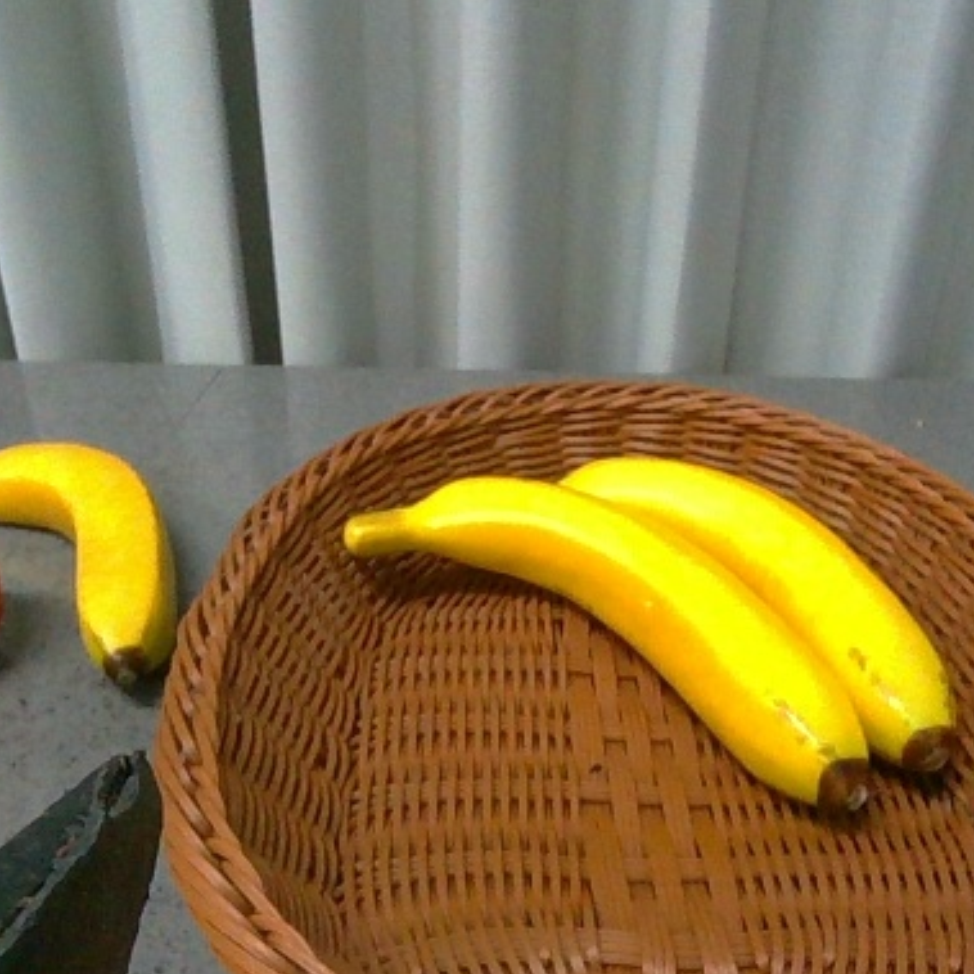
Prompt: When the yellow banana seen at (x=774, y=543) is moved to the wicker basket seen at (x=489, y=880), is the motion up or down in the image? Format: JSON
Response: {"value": "down"}

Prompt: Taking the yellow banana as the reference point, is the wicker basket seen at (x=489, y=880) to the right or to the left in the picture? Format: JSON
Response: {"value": "left"}

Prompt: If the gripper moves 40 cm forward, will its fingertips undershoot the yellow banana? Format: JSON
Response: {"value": false}

